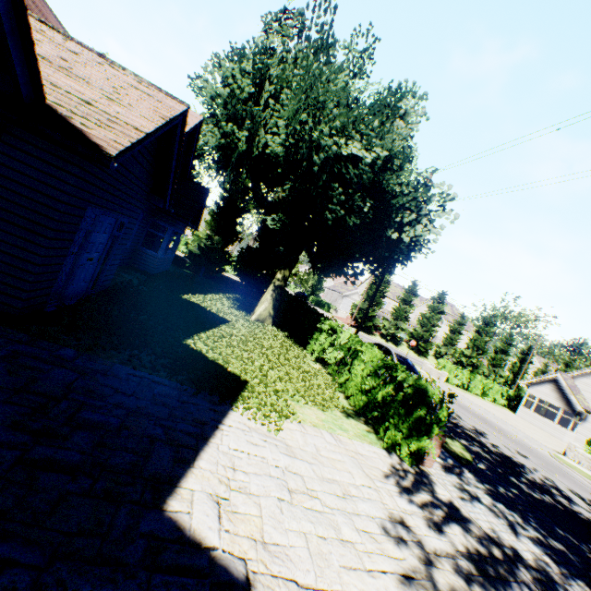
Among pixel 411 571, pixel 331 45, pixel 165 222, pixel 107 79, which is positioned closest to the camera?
pixel 411 571

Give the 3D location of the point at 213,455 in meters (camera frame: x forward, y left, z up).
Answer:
(4.03, 1.11, -2.19)

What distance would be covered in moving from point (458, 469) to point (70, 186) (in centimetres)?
1034

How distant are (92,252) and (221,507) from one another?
6459mm

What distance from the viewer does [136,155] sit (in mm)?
6941

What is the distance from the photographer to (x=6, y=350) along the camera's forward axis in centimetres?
423

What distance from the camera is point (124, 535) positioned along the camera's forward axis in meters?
2.56

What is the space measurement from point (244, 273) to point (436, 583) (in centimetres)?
1996

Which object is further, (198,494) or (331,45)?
(331,45)

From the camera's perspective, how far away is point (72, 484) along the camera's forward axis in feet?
9.14

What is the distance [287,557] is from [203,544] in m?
0.90

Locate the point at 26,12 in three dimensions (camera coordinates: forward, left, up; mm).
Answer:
(3729, 3396, 3571)

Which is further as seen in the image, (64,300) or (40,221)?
(64,300)

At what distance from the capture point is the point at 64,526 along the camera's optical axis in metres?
2.42

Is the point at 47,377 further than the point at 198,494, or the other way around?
the point at 47,377

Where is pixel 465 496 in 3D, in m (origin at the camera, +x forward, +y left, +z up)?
(6.27, -3.61, -4.26)

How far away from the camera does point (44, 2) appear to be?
1021 cm

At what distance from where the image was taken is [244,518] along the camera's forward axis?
327 centimetres

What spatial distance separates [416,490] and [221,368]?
4692 millimetres

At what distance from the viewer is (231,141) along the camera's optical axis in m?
11.4

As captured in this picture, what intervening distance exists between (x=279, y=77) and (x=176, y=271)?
43.6 ft

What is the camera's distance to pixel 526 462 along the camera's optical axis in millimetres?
11789

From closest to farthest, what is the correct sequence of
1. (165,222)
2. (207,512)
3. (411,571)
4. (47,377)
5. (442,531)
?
1. (207,512)
2. (411,571)
3. (47,377)
4. (442,531)
5. (165,222)
